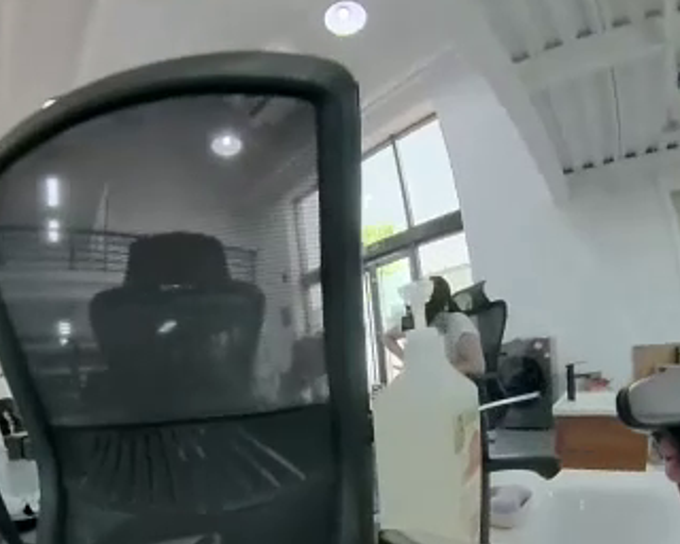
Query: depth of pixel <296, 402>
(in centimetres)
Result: 29.7 cm
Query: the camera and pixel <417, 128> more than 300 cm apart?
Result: yes
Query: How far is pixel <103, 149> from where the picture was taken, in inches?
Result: 9.7 in
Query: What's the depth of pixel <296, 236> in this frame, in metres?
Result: 0.285 m
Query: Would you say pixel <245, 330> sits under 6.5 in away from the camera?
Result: no
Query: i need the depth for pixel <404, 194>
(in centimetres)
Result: 503.8 cm
